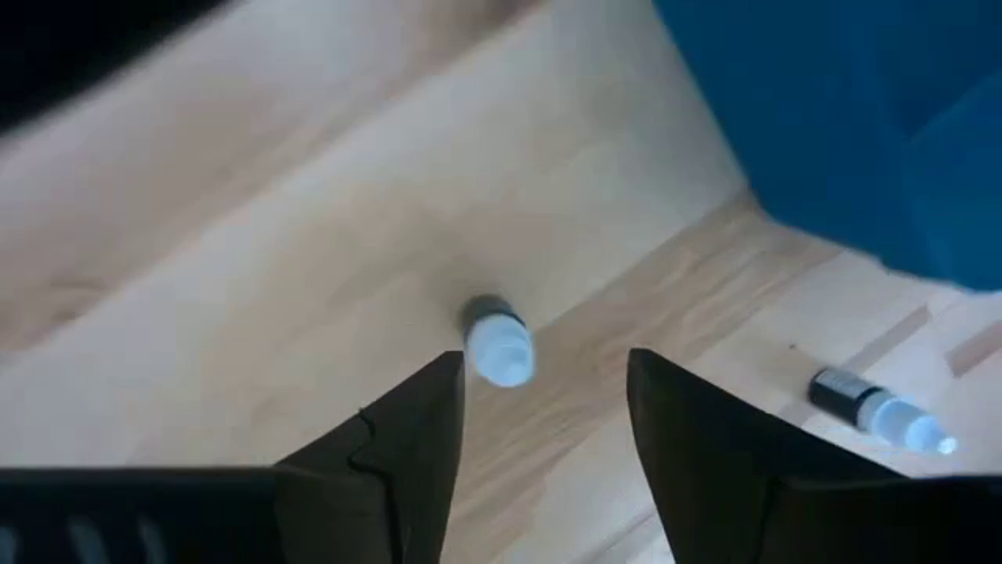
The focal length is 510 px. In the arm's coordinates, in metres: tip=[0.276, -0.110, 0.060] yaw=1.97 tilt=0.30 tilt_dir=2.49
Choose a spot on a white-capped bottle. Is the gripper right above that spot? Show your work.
White-capped bottle: pixel (498, 348)
Spot straight below the gripper: (516, 339)
Error right in the image ≈ -0.005 m
Error up in the image ≈ -0.002 m
Image right, in the arm's axes = (cos(yaw), sin(yaw)) = (cos(1.97), sin(1.97)) = (-0.389, 0.921)
Image up, in the arm's axes = (-sin(yaw), cos(yaw)) = (-0.921, -0.389)
Move = error right × image right + error up × image up = -0.005 × (-0.389, 0.921) + (-0.002) × (-0.921, -0.389) = (0.004, -0.004) m
New position = tip + move = (0.276, -0.110) + (0.004, -0.004) = (0.280, -0.114) m
Distance to move = √(0.004² + (-0.004)²) = 0.006 m
Lined up (within 0.02 m)? 0.006 < 0.02, so yes
